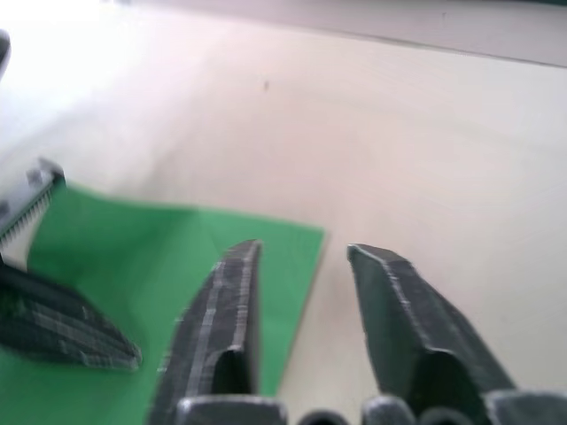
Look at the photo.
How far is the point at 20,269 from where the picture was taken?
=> 14.1 cm
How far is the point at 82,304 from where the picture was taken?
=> 13.7 cm
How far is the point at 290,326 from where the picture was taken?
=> 14.1 cm
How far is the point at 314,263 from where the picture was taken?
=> 15.6 cm
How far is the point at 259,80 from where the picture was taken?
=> 24.3 cm
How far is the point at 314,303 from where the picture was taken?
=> 15.2 cm
